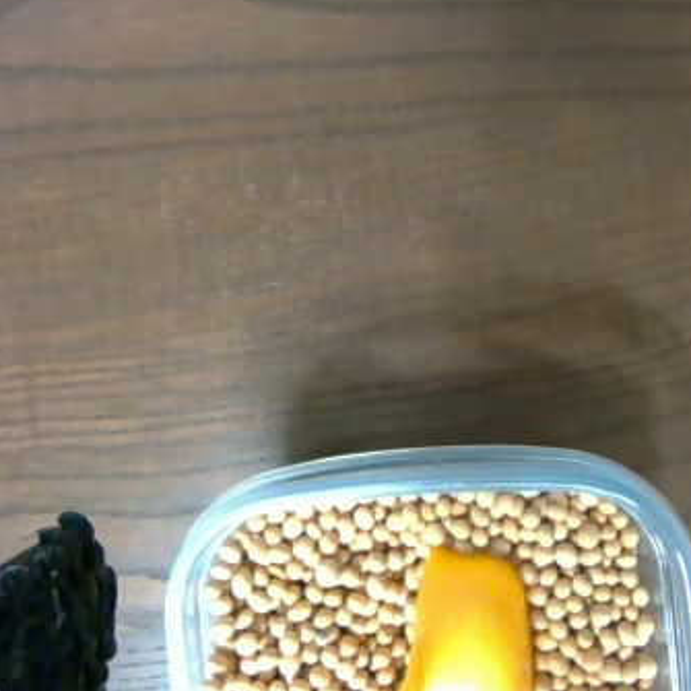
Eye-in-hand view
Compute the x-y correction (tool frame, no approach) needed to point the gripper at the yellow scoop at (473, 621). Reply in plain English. I'd say 15 millimeters to the right and 87 millimeters down.
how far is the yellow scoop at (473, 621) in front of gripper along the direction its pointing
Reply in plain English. About 67 millimeters, forward only.
